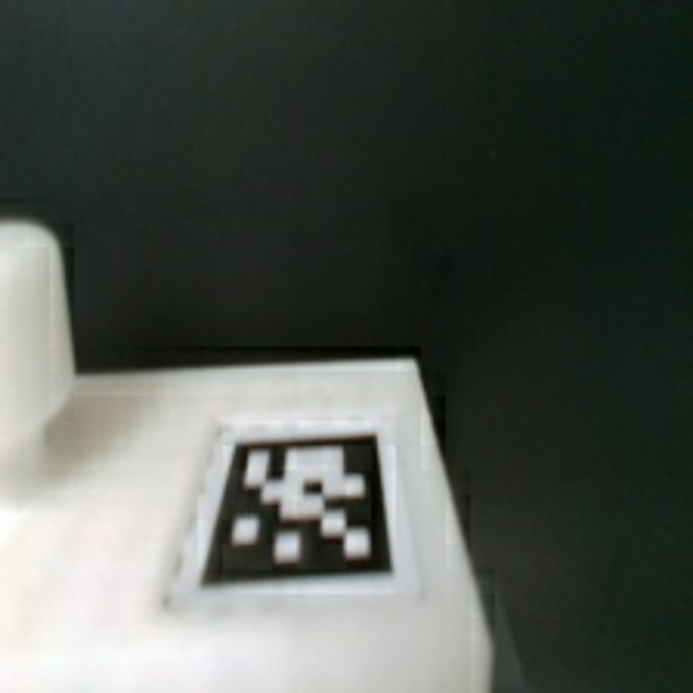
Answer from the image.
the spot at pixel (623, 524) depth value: 10.5 cm
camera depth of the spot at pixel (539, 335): 9.7 cm
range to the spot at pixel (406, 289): 9.3 cm
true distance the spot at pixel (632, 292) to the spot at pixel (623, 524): 2.9 cm
